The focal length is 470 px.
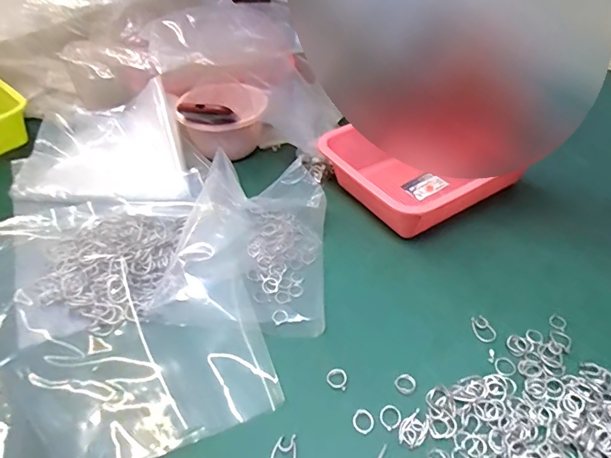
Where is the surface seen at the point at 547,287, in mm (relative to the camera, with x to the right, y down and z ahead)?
(301, 73, 570)

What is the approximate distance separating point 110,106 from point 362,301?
56.3 cm

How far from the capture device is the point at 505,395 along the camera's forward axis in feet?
1.52

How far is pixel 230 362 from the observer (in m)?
0.50

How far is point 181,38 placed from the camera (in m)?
0.72

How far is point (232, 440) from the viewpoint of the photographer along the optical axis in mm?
447

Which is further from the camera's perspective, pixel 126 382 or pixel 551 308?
pixel 551 308

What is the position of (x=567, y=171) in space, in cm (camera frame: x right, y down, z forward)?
(46.3, -10.2, 80.7)

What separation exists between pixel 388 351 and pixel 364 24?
667 millimetres

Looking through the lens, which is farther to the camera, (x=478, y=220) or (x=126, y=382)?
(x=478, y=220)

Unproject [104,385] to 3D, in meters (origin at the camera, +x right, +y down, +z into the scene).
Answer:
(-0.210, 0.164, 0.496)

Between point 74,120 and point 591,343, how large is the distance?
824 millimetres

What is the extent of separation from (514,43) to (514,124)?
13.8 cm

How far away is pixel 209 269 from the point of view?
0.52 meters

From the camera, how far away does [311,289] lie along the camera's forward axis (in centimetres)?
58.2

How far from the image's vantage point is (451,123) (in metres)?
0.80

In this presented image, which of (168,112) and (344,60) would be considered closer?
(168,112)

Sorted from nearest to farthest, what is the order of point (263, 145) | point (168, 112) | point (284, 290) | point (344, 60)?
point (284, 290)
point (168, 112)
point (263, 145)
point (344, 60)

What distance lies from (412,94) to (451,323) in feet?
1.55

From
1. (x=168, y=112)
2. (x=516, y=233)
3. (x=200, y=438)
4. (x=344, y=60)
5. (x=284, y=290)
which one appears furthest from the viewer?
(x=344, y=60)

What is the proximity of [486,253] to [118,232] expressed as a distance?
1.621 ft

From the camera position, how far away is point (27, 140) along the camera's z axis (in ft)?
2.61

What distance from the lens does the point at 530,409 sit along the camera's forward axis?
0.45 metres
